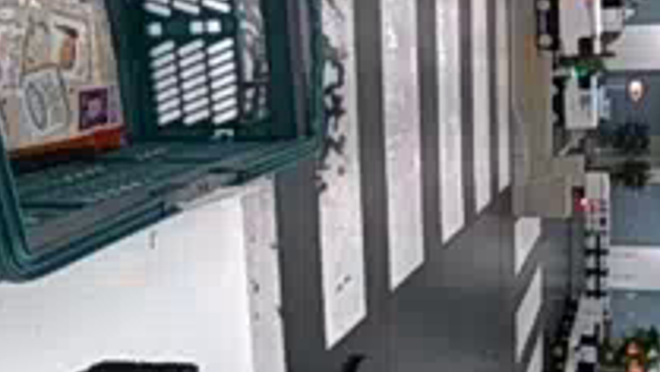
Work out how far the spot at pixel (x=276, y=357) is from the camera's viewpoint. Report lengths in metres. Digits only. 2.38
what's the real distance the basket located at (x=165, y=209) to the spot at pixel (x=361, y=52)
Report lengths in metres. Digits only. 2.68
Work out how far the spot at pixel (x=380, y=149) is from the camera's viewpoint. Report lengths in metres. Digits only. 3.23
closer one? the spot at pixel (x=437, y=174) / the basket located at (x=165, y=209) basket located at (x=165, y=209)
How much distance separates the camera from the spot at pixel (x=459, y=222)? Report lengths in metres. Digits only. 4.65
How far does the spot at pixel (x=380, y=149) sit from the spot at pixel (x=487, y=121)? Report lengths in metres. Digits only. 2.49
